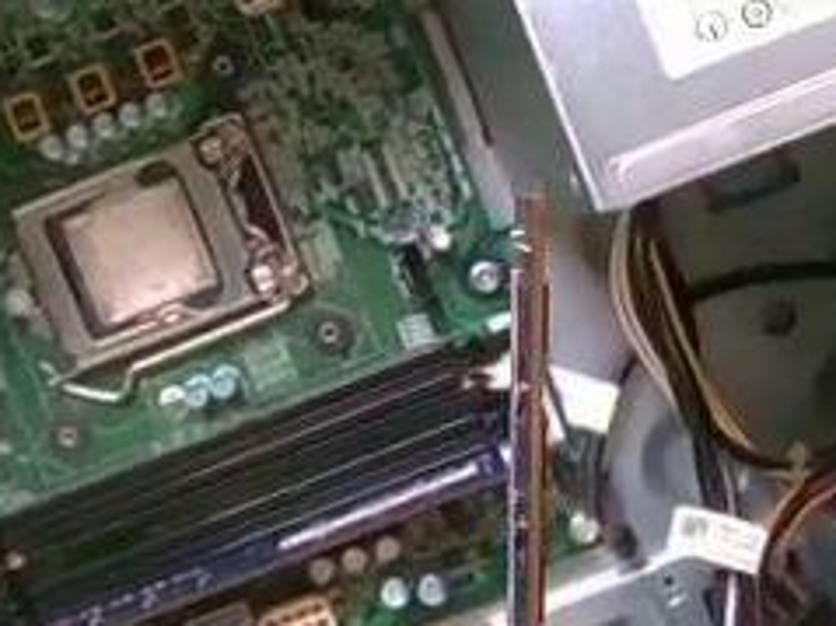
Would turning the camera to the right make the CPU socket drift toward the edge of the frame?
yes

To reach the CPU socket from the image centre, should the gripper move away from or towards the image's left edge?
towards

